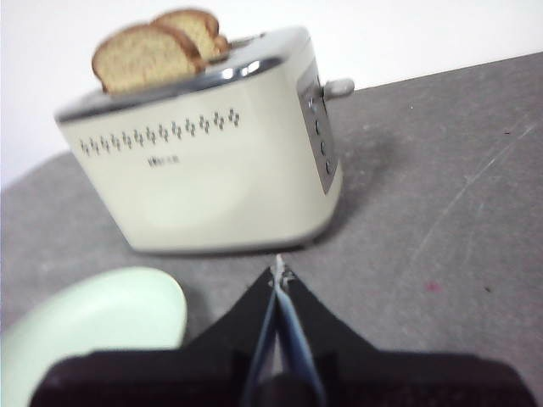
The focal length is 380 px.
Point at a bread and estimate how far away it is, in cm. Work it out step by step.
Pixel: (146, 55)
Edges: (93, 69), (192, 42)
Apparent size = sqrt((192 - 93)^2 + (69 - 42)^2) = 103 px
True size: about 9.7 cm
Distance = focal length * true size / apparent size = 380 * 9.7 / 103 = 35.8 cm
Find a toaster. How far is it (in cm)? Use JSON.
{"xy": [217, 160], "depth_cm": 32.7}
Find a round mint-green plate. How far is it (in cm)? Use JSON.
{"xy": [123, 309], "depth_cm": 37.2}
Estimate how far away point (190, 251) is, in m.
0.408
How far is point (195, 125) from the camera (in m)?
0.312
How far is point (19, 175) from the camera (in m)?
1.059
